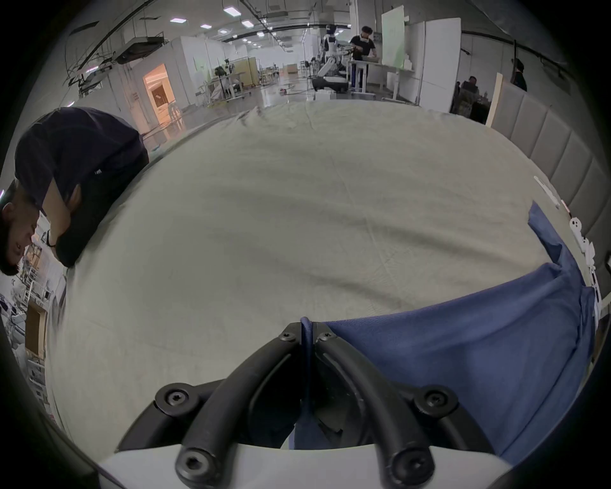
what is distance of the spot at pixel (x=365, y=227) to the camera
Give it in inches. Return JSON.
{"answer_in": 6.2}
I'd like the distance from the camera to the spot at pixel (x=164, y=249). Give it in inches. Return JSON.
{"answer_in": 6.5}
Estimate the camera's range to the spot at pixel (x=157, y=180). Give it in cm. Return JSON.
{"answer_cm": 28.4}
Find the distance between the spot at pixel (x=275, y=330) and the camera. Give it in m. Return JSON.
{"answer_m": 0.114}
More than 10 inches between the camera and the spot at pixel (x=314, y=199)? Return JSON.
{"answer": false}
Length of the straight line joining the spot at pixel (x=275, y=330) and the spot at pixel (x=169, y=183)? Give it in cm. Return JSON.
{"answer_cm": 32.1}
